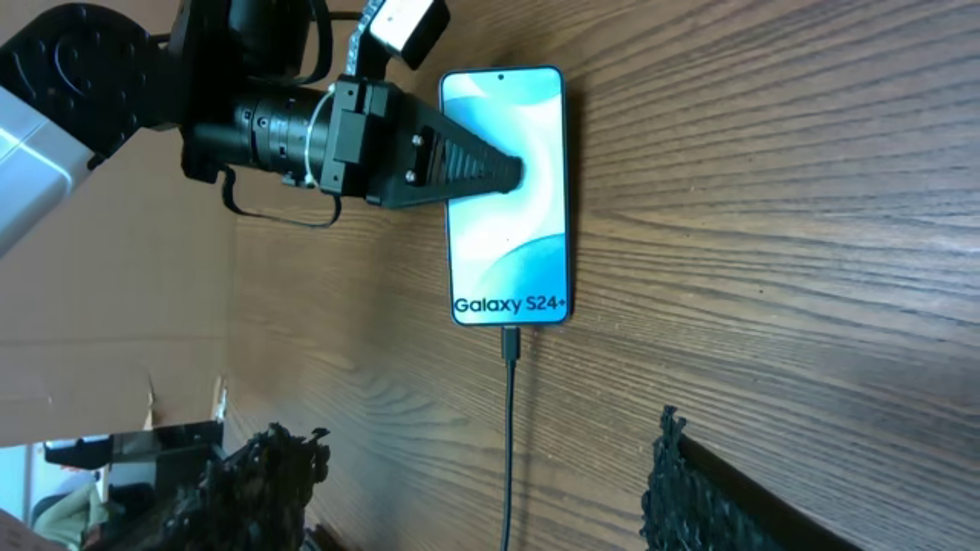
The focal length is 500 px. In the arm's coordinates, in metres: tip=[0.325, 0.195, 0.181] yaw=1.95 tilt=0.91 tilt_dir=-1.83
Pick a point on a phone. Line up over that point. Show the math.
Phone: pixel (506, 101)
Spot straight below the gripper: (786, 368)
Offset right in the image ≈ -0.132 m
Offset up in the image ≈ 0.149 m
Image right, in the arm's axes = (cos(yaw), sin(yaw)) = (cos(1.95), sin(1.95)) = (-0.370, 0.929)
Image up, in the arm's axes = (-sin(yaw), cos(yaw)) = (-0.929, -0.370)
Move = offset right × image right + offset up × image up = -0.132 × (-0.370, 0.929) + 0.149 × (-0.929, -0.370) = (-0.090, -0.178) m
New position = tip + move = (0.325, 0.195) + (-0.090, -0.178) = (0.235, 0.017) m
Length of the move = √((-0.090)² + (-0.178)²) = 0.199 m
Lined up before the move (within 0.02 m)? 0.199 ≥ 0.02, so no
